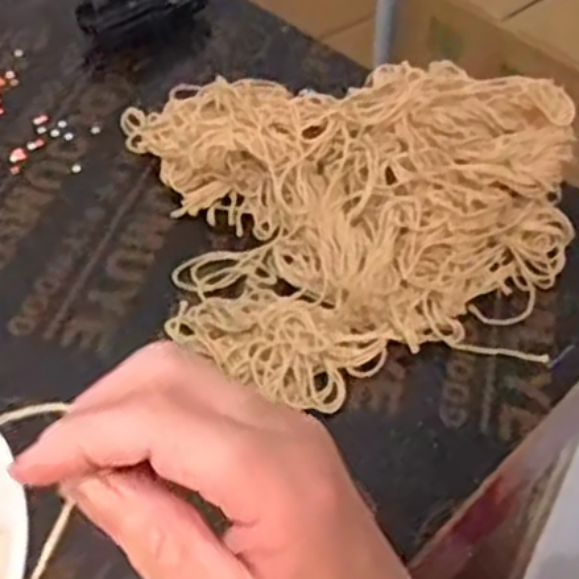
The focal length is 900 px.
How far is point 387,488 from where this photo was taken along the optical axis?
0.494m

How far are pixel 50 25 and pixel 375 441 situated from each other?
44.3cm

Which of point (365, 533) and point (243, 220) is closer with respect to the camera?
point (365, 533)

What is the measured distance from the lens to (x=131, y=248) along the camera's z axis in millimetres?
569

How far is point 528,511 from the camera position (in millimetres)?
760

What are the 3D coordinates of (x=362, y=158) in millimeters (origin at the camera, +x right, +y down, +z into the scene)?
(46, -82, 560)

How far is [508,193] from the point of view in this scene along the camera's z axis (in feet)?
1.800

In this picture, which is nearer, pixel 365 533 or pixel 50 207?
pixel 365 533

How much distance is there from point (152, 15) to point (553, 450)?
48.1 centimetres

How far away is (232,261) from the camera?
1.845 feet

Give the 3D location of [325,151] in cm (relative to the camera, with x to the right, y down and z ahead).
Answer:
(2.3, -8.9, 57.0)

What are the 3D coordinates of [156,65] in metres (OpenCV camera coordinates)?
(-0.104, -0.177, 0.708)

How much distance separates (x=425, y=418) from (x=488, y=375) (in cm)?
4.9

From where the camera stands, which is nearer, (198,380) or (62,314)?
(198,380)

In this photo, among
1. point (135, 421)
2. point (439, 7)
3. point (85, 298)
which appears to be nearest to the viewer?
point (135, 421)

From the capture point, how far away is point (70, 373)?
19.87 inches

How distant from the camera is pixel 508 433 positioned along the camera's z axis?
487mm

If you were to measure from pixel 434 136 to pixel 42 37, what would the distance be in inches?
13.59

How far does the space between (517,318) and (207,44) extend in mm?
350

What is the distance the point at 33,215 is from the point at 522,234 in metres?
0.311

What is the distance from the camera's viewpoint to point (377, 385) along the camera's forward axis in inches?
19.76

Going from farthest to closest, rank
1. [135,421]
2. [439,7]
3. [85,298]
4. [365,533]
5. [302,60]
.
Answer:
[439,7] > [302,60] > [85,298] > [365,533] > [135,421]

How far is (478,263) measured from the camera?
54.8 cm
